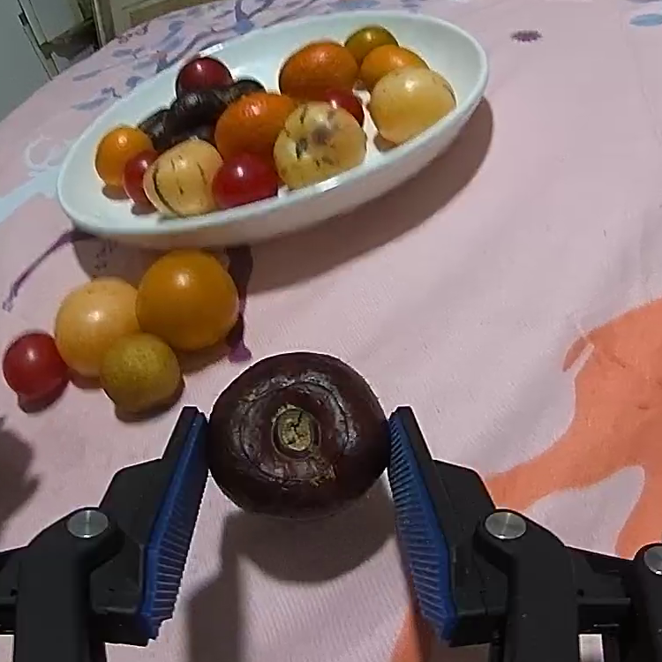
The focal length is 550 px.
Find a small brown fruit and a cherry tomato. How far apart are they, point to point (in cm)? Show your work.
Small brown fruit: pixel (140, 372), depth ≈ 18.1 cm
Cherry tomato: pixel (34, 365), depth ≈ 20.2 cm
Gap across the image ≈ 5.3 cm
Depth gap = 20.2 − 18.1 = 2.1 cm
Total distance = √(gap across the image² + depth gap²) = √(5.3² + 2.1²) = 5.7 cm
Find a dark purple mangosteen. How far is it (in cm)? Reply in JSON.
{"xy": [297, 434], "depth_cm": 11.3}
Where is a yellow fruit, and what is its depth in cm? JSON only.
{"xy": [94, 325], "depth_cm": 20.0}
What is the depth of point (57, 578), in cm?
6.3
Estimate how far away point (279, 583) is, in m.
0.129
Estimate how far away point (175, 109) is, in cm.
28.9
